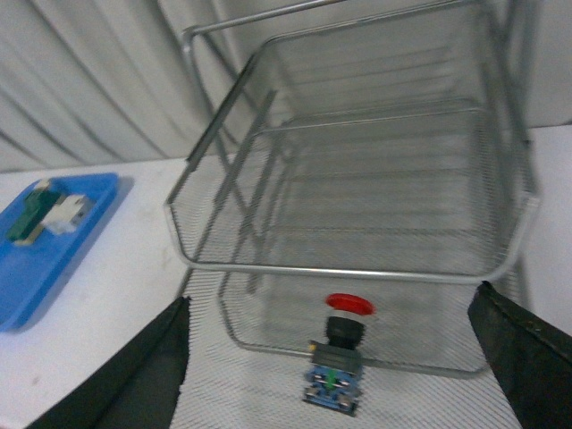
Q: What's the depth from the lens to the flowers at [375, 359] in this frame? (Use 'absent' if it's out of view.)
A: absent
